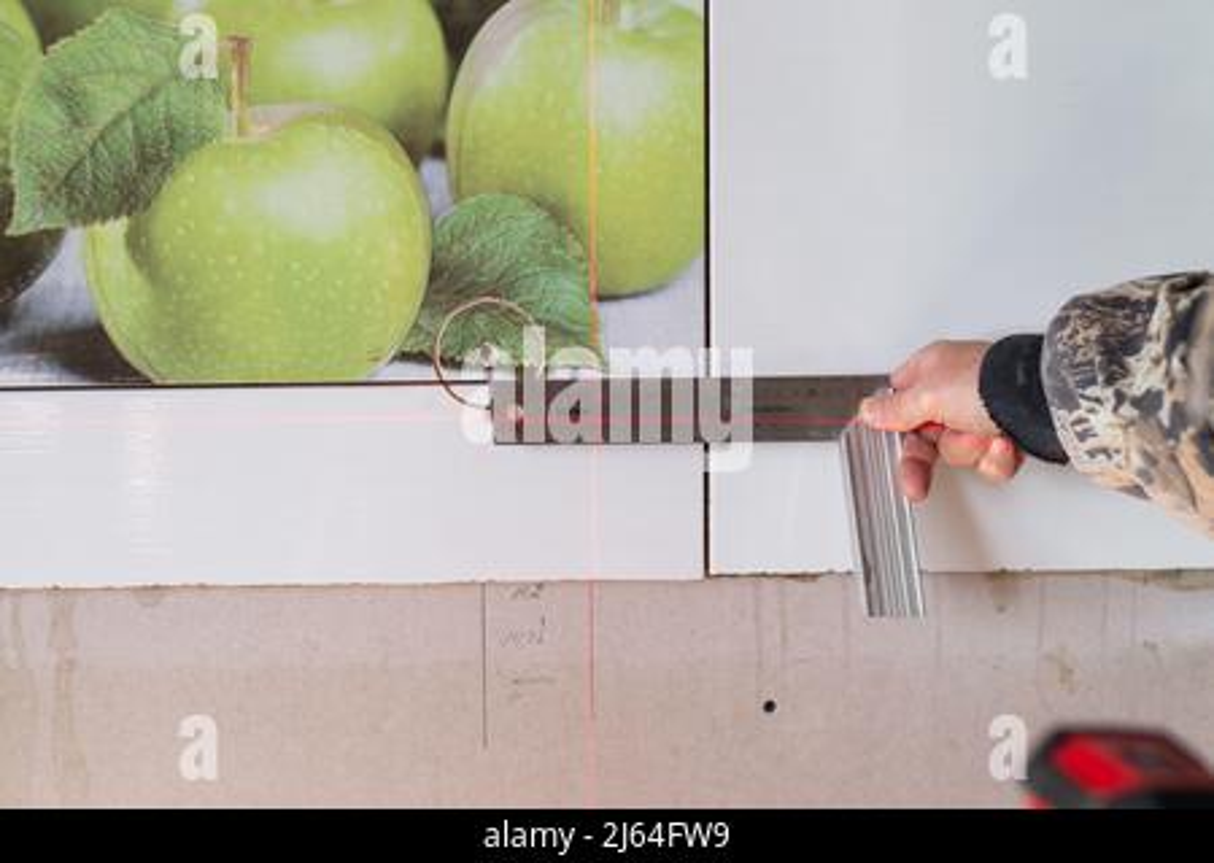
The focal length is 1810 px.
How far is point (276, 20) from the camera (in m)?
1.17
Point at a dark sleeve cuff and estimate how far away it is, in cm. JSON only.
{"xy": [1021, 397], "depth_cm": 103.7}
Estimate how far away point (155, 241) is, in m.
1.17
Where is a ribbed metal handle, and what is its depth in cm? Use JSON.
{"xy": [880, 524], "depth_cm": 115.8}
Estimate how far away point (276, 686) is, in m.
1.19
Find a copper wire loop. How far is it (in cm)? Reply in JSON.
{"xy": [457, 316], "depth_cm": 118.3}
